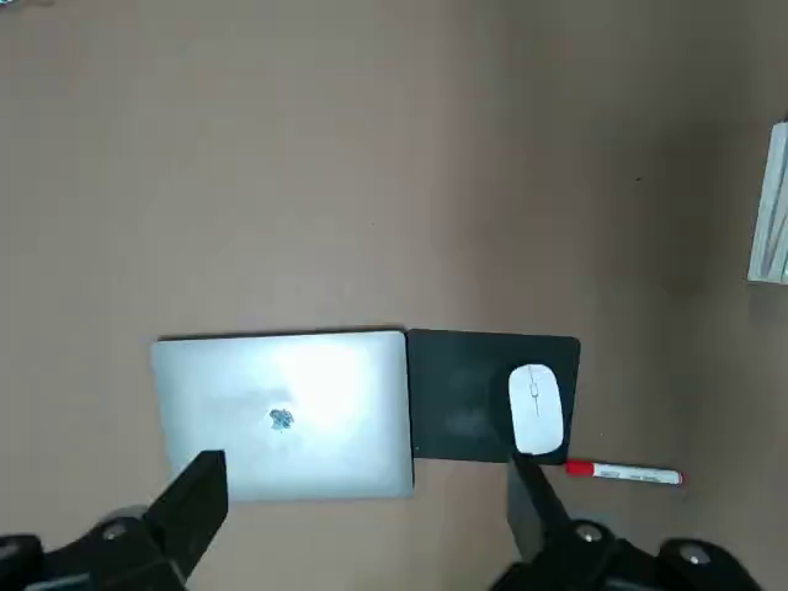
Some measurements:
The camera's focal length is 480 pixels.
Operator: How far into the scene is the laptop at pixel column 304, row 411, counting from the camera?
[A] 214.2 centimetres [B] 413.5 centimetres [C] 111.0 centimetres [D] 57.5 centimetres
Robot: [D]
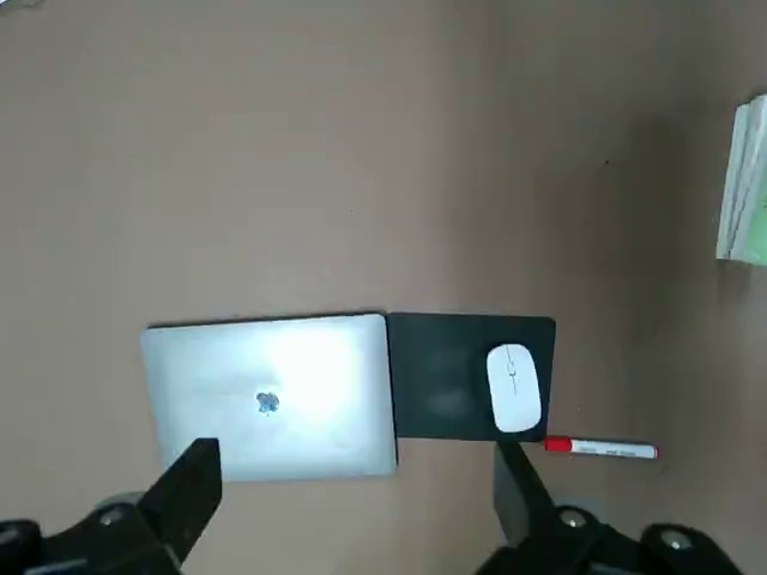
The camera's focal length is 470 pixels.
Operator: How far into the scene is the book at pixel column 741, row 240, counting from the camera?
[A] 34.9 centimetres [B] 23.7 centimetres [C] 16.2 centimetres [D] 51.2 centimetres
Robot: [D]
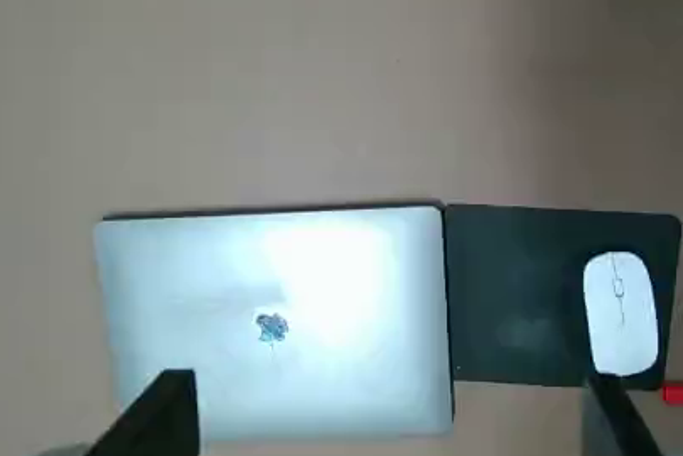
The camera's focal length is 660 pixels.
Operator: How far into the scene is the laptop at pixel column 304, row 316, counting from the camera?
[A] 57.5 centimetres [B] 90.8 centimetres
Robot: [A]
